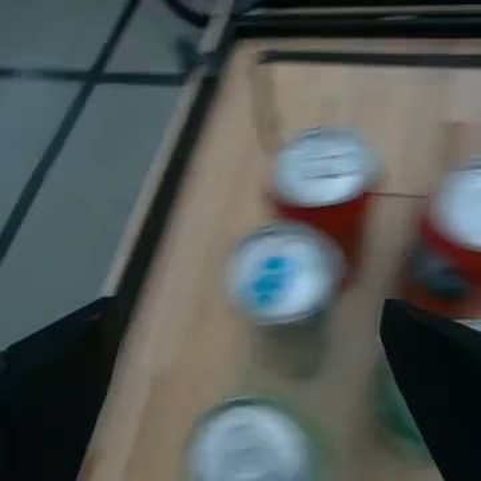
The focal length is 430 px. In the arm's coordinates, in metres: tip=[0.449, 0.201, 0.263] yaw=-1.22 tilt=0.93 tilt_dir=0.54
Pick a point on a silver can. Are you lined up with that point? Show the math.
Silver can: pixel (250, 442)
Where the gripper would land if lowered straight down: (314, 436)
Error right in the picture ≈ -0.020 m
Error up in the picture ≈ -0.018 m
Picture right, in the arm's axes = (cos(yaw), sin(yaw)) = (cos(-1.22), sin(-1.22)) = (0.344, -0.939)
Picture up, in the arm's axes = (-sin(yaw), cos(yaw)) = (0.939, 0.344)
Move = error right · picture right + error up · picture up = -0.020 · (0.344, -0.939) + (-0.018) · (0.939, 0.344) = (-0.024, 0.013) m
Goal = tip + move = (0.449, 0.201) + (-0.024, 0.013) = (0.425, 0.214) m
Length of the move = √((-0.024)² + 0.013²) = 0.027 m
Lined up (within 0.02 m)? 0.027 ≥ 0.02, so no
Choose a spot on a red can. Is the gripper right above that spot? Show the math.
Red can: pixel (328, 169)
Where the gripper would land if lowered straight down: (314, 436)
Error right in the picture ≈ 0.028 m
Error up in the picture ≈ 0.109 m
Picture right, in the arm's axes = (cos(yaw), sin(yaw)) = (cos(-1.22), sin(-1.22)) = (0.344, -0.939)
Picture up, in the arm's axes = (-sin(yaw), cos(yaw)) = (0.939, 0.344)
Move = error right · picture right + error up · picture up = 0.028 · (0.344, -0.939) + 0.109 · (0.939, 0.344) = (0.112, 0.011) m
Goal = tip + move = (0.449, 0.201) + (0.112, 0.011) = (0.561, 0.212) m
Length of the move = √(0.112² + 0.011²) = 0.113 m
Lined up (within 0.02 m)? 0.113 ≥ 0.02, so no
